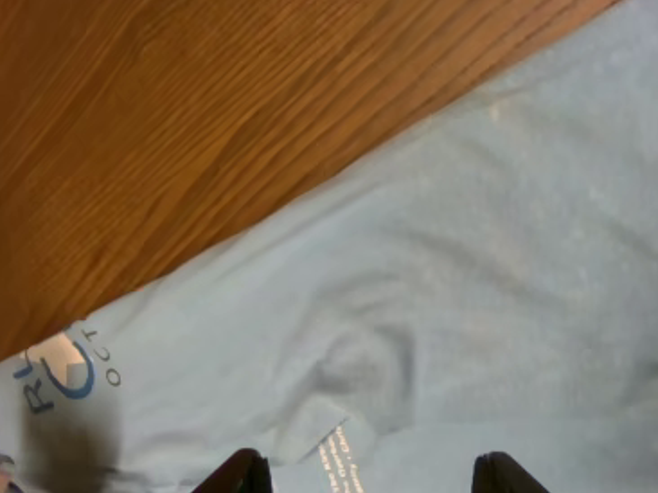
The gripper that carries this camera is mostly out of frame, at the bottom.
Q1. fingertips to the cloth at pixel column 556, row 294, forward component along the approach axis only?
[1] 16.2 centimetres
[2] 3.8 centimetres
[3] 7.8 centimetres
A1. 1

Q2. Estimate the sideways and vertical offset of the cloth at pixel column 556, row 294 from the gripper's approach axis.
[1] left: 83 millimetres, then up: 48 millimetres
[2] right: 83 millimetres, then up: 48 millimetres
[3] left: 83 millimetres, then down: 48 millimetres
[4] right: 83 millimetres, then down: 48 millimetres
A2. 4

